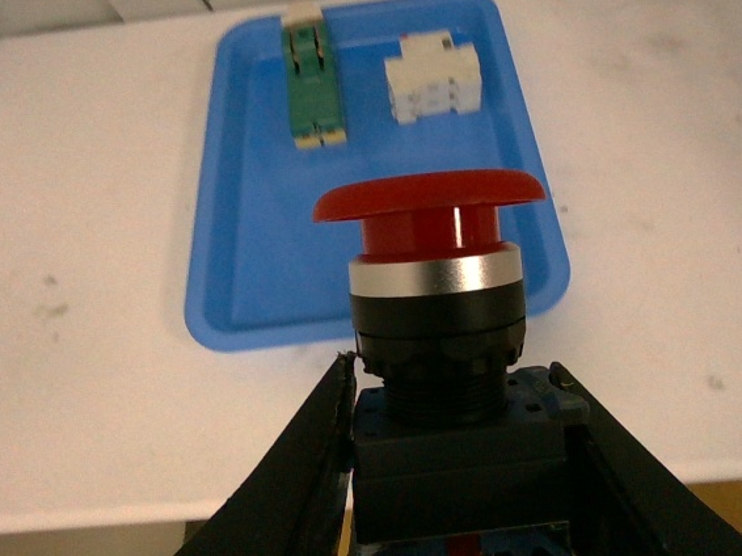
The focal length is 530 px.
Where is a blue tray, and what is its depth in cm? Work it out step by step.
Location: (268, 279)
Endpoints: (199, 191), (536, 144)
Size in the image = √((536 − 199)² + (191 − 144)²) = 340 px
True size ≈ 26.2 cm
Distance = focal length × true size ÷ size in the image = 530 × 26.2 ÷ 340 = 40.8 cm
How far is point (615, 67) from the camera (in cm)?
47.1
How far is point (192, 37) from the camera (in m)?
0.548
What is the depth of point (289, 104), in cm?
44.5
